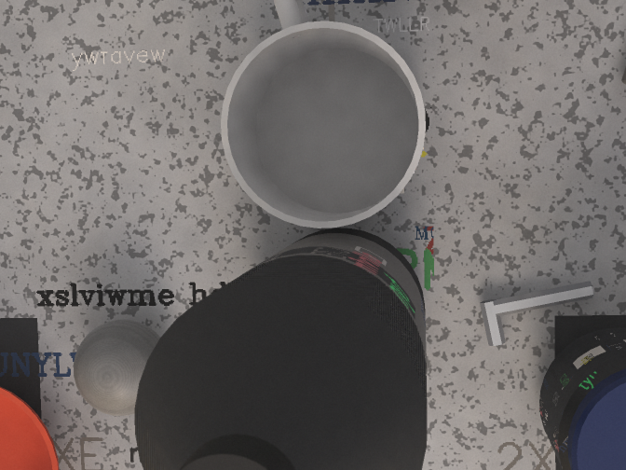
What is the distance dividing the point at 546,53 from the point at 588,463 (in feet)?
0.678

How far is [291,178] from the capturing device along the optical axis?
0.516 meters

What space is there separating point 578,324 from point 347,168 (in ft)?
0.474

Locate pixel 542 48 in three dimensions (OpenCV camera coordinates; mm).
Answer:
(117, -95, 501)

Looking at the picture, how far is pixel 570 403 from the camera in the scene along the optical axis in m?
0.436

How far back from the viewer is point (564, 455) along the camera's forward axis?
43.7 cm

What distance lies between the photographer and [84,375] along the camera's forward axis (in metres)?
0.492

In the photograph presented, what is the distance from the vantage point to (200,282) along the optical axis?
1.737 feet

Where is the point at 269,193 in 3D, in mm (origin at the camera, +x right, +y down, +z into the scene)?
(-21, -20, 477)

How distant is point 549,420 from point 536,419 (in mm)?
46

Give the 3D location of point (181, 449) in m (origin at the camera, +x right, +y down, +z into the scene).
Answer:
(-0.033, 0.054, 0.246)

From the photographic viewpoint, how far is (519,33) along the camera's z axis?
50.2cm

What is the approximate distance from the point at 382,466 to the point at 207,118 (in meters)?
0.295

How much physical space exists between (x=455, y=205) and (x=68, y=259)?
21.1 cm

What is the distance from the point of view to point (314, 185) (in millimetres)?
515

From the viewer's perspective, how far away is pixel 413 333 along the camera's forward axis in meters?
0.337

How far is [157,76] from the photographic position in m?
0.524
